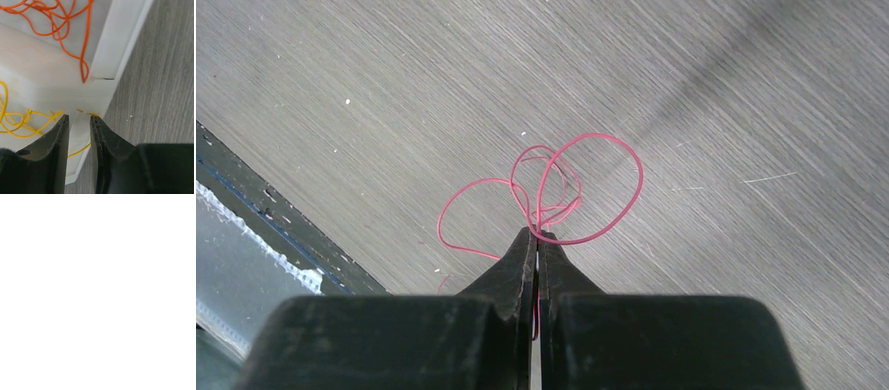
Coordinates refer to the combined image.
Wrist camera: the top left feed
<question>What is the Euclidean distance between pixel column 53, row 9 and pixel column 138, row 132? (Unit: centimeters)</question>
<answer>About 14.5 cm</answer>
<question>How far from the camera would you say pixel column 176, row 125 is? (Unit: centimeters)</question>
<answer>About 16.7 cm</answer>
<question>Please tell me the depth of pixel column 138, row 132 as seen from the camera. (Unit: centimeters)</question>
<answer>About 18.3 cm</answer>
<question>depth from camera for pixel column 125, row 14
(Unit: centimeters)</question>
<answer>About 11.4 cm</answer>
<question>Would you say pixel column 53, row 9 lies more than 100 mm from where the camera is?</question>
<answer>Yes</answer>
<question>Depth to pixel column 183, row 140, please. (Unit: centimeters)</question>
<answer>About 17.1 cm</answer>
